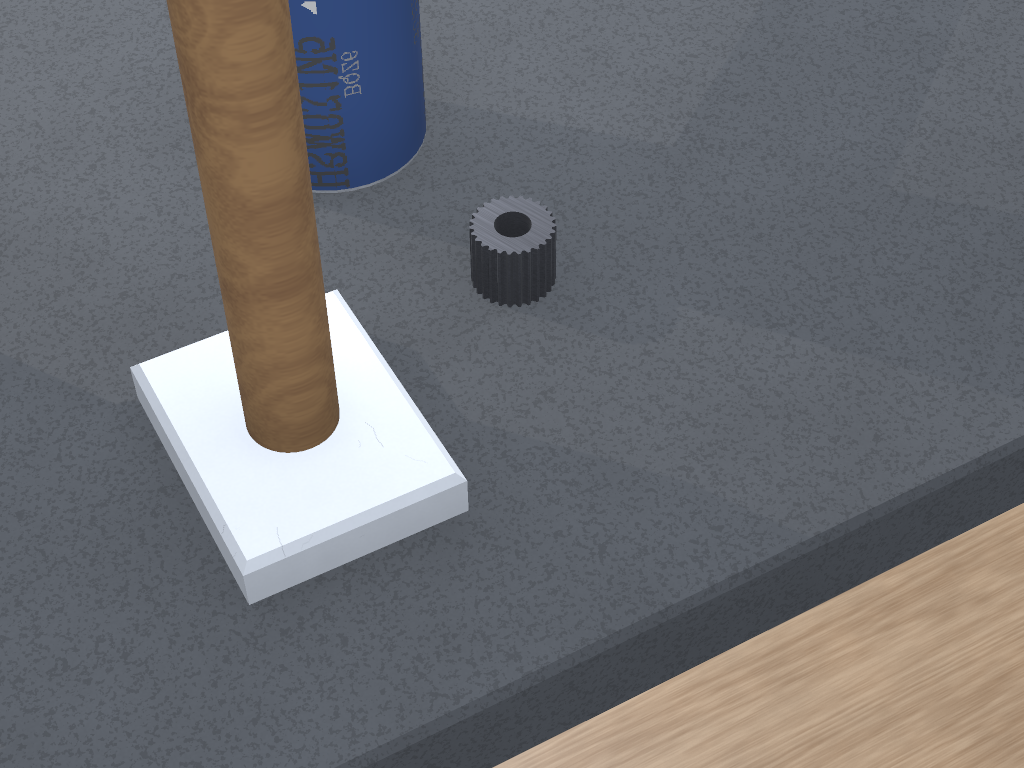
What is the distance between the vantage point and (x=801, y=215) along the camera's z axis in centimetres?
47.9

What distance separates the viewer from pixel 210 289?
1.515 feet

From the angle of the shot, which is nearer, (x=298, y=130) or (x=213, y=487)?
(x=298, y=130)

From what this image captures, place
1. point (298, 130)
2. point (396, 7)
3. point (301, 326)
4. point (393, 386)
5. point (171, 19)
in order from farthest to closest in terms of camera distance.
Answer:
point (396, 7), point (393, 386), point (301, 326), point (298, 130), point (171, 19)

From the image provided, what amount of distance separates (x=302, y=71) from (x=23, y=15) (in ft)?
0.460

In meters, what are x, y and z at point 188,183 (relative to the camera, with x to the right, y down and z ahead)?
(-0.091, -0.056, 0.490)

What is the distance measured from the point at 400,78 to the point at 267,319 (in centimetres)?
11.8

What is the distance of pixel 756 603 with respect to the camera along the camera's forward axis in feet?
1.341

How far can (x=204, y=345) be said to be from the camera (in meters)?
0.427

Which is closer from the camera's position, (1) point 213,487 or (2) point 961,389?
(1) point 213,487

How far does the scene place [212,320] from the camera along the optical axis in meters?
0.454

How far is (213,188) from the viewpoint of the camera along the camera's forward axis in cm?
34.7

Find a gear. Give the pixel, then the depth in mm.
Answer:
(513, 250), 443 mm

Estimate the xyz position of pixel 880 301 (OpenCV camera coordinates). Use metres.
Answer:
(0.096, -0.022, 0.456)

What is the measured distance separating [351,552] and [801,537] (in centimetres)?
10.4

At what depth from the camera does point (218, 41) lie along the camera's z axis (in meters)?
0.318

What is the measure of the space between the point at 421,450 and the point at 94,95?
183mm

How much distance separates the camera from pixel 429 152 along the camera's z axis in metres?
0.498
